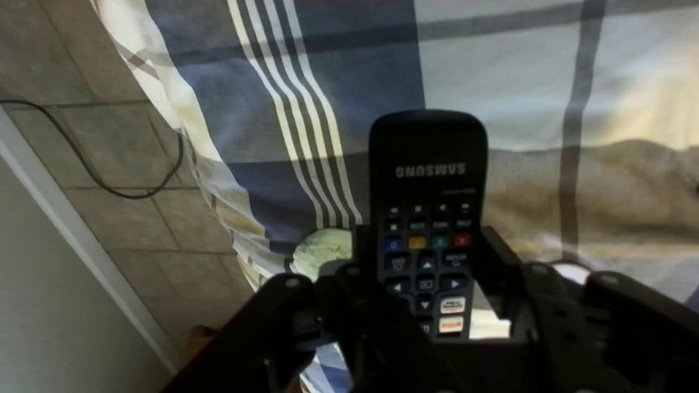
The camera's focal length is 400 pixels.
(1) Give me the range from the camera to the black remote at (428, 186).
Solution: 139 millimeters
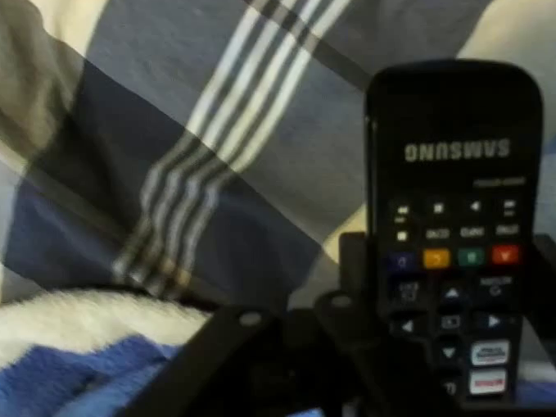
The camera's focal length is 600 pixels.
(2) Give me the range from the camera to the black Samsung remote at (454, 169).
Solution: 136 millimeters
